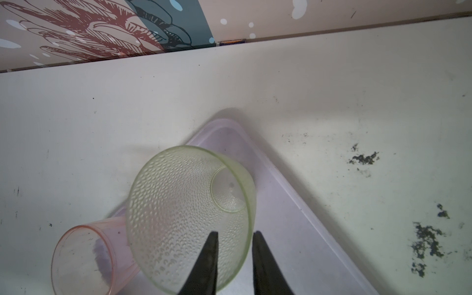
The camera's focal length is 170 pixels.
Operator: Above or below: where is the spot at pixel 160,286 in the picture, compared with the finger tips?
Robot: below
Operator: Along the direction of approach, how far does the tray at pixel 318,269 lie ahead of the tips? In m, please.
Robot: 0.040 metres
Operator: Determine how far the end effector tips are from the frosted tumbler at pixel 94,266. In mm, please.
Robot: 200 millimetres
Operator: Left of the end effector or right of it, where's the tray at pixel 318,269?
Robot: right
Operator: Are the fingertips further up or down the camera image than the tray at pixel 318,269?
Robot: up
